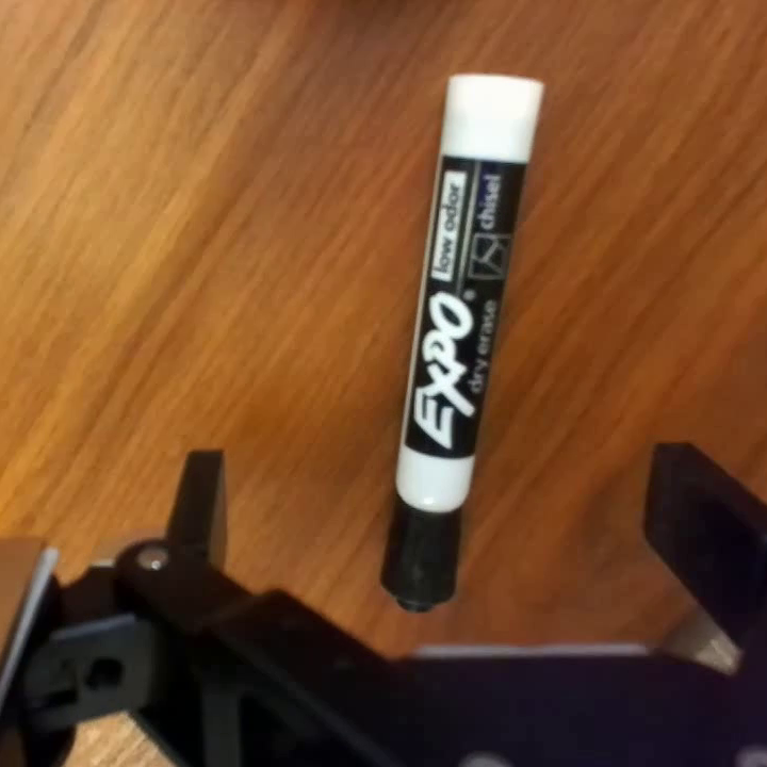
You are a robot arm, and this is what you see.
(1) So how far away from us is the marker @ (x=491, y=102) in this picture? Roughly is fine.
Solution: around 15cm
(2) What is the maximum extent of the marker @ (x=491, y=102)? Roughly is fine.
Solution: around 12cm
